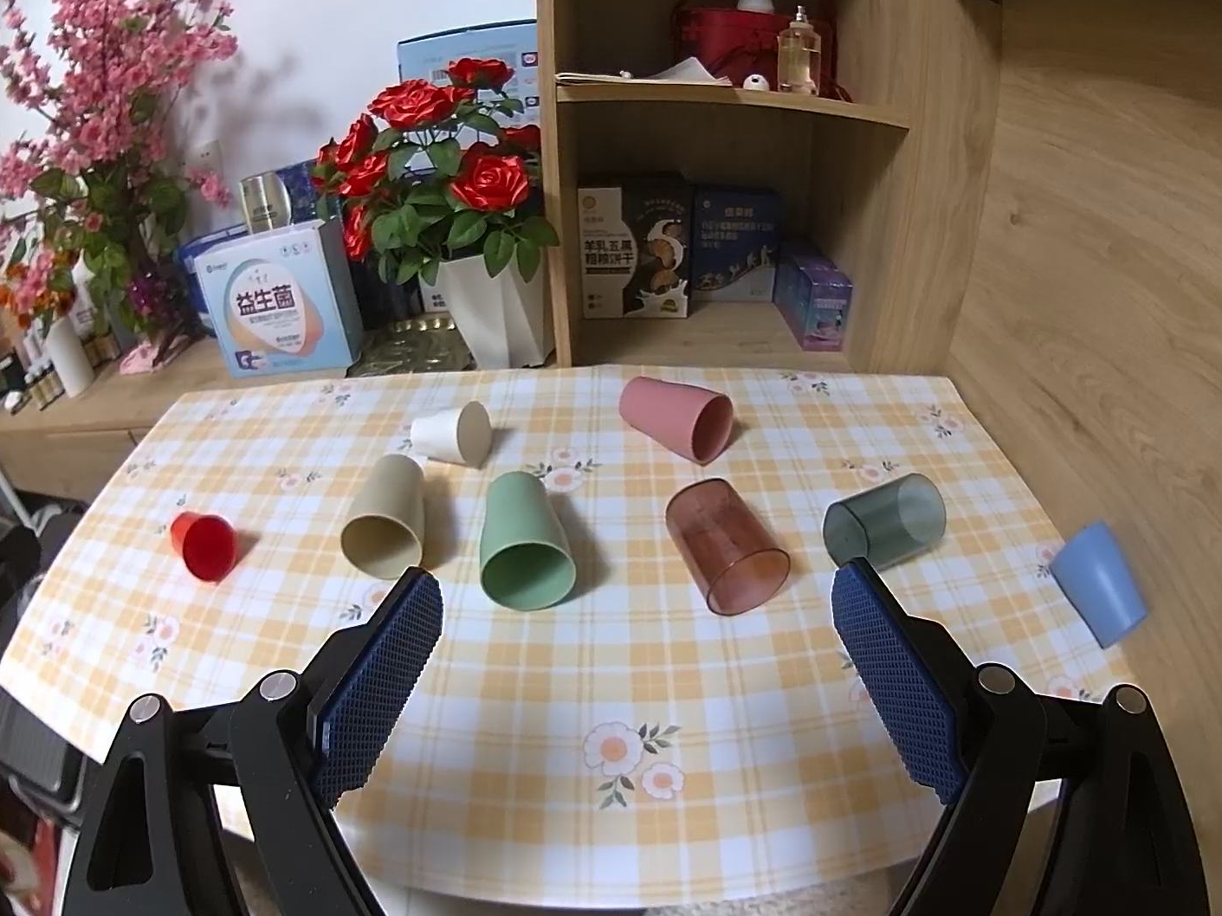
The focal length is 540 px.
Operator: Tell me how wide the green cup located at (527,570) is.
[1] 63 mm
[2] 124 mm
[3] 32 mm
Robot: 1
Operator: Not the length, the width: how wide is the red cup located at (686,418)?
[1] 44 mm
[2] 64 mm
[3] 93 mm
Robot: 2
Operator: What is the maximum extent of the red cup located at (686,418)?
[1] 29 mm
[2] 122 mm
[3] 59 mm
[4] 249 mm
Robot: 2
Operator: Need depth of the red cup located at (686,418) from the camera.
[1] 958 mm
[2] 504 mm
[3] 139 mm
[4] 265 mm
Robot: 2
